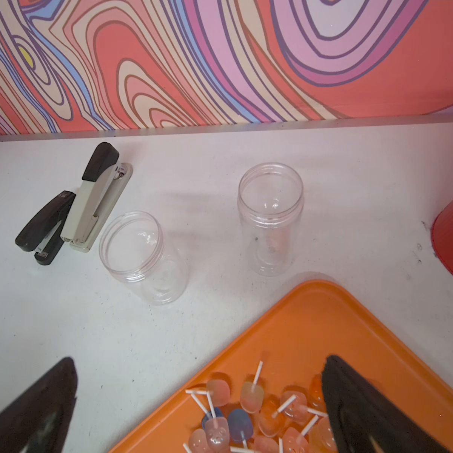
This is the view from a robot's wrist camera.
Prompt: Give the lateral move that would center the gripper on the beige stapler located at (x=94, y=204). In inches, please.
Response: 6.3 to the left

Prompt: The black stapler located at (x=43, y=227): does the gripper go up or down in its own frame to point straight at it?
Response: down

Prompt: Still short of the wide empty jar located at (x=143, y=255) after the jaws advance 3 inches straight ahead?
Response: yes

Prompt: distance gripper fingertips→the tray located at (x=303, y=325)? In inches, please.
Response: 7.8

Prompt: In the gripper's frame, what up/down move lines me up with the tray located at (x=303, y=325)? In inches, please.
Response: 4.4 down

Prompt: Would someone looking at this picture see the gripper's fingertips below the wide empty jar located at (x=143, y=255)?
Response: yes

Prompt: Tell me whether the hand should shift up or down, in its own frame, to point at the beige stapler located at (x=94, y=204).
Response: down

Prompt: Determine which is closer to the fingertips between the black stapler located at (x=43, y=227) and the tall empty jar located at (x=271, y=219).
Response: tall empty jar

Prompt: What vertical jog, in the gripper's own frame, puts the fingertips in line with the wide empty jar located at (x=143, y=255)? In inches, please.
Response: 1.6 down

